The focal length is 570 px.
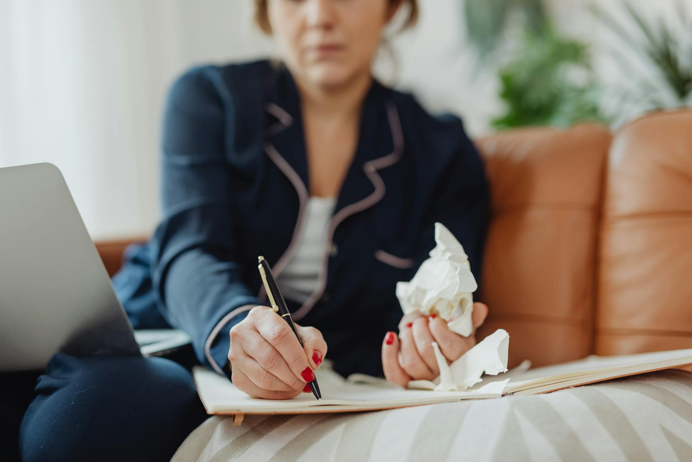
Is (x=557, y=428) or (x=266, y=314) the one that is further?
(x=266, y=314)

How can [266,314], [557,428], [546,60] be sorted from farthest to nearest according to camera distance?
[546,60]
[266,314]
[557,428]

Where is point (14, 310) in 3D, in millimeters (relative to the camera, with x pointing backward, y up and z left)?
(-582, -82, 341)

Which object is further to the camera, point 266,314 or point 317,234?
point 317,234

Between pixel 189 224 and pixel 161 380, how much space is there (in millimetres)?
275

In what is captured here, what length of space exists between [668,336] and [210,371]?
646 millimetres

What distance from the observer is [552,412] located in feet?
1.52

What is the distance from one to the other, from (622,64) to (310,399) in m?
1.51

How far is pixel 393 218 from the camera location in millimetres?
909

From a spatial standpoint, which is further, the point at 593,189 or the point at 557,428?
the point at 593,189

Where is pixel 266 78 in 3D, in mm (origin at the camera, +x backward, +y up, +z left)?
(-990, 267, 139)

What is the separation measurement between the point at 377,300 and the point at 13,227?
0.51 metres

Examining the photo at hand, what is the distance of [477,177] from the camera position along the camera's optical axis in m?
0.96

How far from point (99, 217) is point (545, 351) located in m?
1.42

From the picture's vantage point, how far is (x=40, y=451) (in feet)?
1.76

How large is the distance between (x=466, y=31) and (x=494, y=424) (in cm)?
194

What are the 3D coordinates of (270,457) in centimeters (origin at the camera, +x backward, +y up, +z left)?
(-51, -20, 7)

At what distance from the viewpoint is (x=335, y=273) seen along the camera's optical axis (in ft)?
2.87

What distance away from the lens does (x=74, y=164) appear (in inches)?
65.8

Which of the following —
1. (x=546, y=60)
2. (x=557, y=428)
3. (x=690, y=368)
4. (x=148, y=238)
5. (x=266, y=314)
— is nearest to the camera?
(x=557, y=428)

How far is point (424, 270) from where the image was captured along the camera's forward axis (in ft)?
2.12

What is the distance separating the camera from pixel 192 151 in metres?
0.89

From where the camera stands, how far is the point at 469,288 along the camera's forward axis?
58 centimetres
